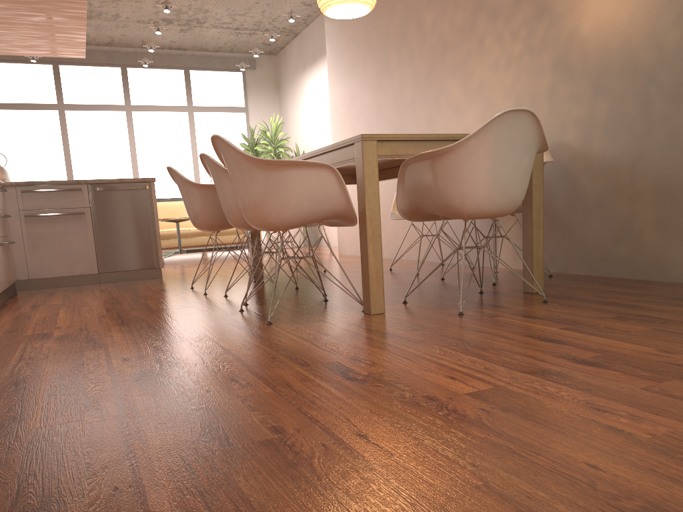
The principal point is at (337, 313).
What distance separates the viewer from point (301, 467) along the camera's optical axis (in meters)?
1.10

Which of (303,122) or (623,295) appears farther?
(303,122)

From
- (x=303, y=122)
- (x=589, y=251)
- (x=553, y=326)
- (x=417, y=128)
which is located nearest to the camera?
(x=553, y=326)

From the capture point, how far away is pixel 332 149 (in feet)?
9.49

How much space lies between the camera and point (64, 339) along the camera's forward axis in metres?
2.57

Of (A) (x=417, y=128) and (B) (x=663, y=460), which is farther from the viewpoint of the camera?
(A) (x=417, y=128)

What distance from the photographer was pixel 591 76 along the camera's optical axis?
351cm

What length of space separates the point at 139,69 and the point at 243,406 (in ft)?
32.2

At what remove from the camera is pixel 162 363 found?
202 centimetres

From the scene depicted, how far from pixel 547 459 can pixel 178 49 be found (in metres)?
10.5

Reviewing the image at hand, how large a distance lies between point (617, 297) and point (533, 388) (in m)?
1.59

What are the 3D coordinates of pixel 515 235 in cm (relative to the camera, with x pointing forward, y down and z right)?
(429, -57, 130)

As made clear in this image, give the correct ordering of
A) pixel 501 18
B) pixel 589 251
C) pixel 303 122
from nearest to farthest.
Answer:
pixel 589 251 < pixel 501 18 < pixel 303 122

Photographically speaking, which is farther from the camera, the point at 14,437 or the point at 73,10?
the point at 73,10

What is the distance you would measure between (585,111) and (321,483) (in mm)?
3353

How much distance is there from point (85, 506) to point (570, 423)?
956 millimetres

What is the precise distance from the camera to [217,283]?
4.58 m

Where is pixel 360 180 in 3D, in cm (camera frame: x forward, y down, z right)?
(265, -60, 11)

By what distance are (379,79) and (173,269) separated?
9.69 ft

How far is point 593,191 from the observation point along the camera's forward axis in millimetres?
3607

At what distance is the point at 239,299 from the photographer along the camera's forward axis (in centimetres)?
359

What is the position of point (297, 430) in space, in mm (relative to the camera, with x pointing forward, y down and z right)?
(1298, 258, -87)

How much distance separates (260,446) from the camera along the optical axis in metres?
1.22
